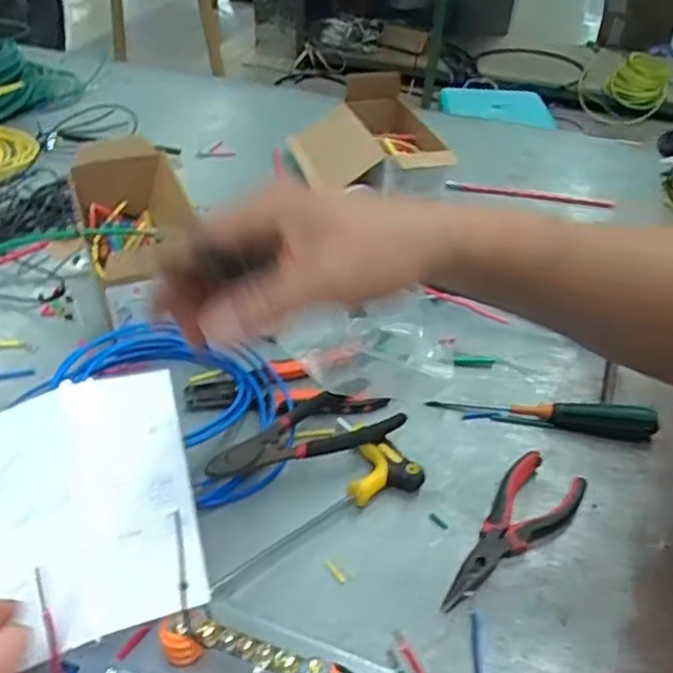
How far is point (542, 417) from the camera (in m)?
0.57
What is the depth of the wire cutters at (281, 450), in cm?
54.6
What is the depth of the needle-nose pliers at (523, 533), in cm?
48.2
